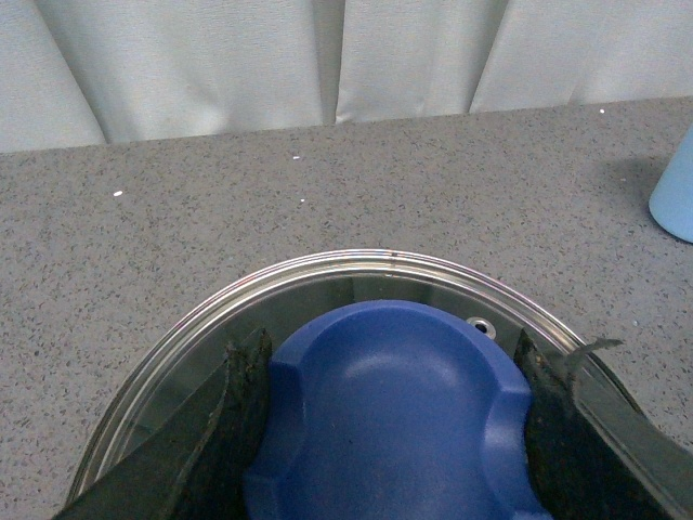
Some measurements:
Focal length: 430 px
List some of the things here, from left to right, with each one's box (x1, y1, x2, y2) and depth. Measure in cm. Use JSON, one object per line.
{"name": "metal pot lid", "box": [68, 249, 639, 502], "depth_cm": 15.7}
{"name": "light blue cup", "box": [650, 126, 693, 243], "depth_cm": 29.5}

